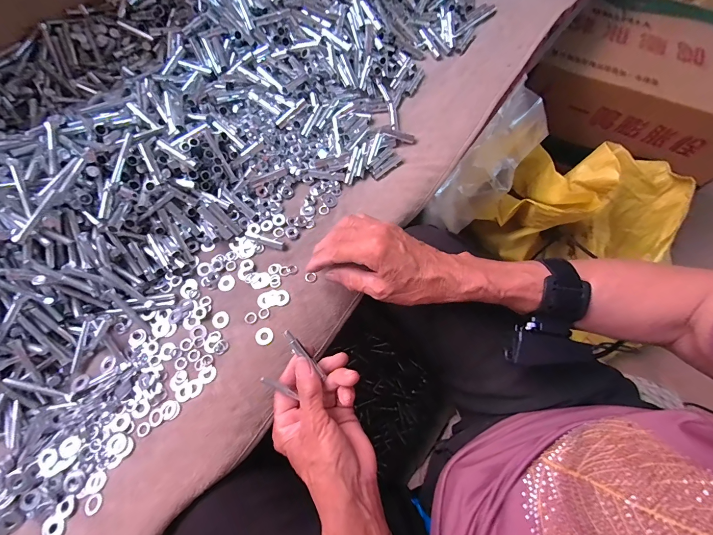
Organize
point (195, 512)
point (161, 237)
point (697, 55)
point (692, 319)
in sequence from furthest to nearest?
1. point (697, 55)
2. point (161, 237)
3. point (195, 512)
4. point (692, 319)

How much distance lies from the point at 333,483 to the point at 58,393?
27.4cm

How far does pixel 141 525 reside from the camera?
265mm

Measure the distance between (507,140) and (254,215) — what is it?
391 mm

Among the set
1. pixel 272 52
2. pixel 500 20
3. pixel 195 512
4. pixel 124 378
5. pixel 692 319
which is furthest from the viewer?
pixel 500 20

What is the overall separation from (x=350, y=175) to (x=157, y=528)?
0.38 m

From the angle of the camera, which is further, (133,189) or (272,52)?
(272,52)

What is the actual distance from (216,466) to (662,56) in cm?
91.2

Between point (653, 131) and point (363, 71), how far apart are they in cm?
56.2

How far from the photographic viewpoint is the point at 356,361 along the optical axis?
755 millimetres

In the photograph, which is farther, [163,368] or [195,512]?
[163,368]

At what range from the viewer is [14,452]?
0.948ft

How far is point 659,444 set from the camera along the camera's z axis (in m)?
0.22

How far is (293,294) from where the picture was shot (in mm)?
343

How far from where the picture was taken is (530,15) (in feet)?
1.53

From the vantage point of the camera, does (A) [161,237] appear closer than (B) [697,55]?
Yes

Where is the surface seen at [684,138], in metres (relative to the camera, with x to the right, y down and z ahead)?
(0.600, -0.236, 0.589)

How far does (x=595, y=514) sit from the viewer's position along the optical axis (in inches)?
7.96

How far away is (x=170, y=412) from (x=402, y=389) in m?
0.53

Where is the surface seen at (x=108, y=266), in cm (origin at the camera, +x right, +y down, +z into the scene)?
(-24.6, -0.1, 32.2)

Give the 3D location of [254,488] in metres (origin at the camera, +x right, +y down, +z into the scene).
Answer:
(-0.093, 0.202, 0.291)

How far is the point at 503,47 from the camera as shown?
0.46 m

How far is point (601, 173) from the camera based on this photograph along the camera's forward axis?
539 millimetres
